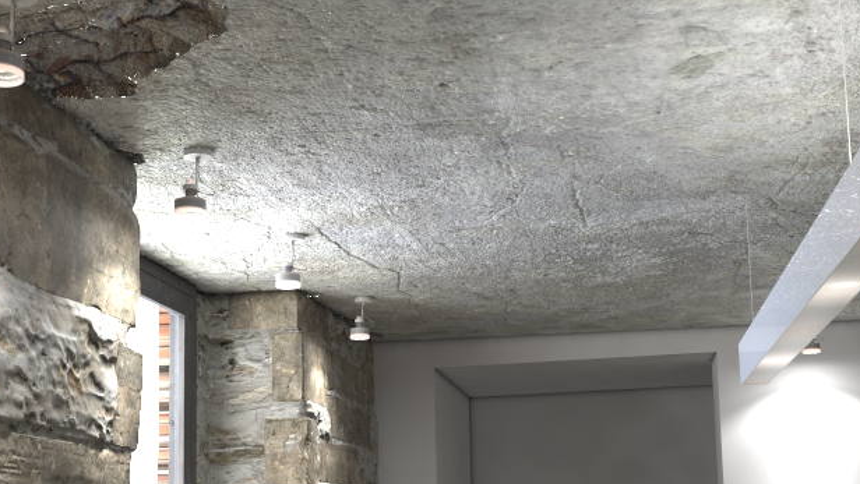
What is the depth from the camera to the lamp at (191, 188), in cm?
291.6
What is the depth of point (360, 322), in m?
4.736
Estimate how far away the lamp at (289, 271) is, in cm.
376.2
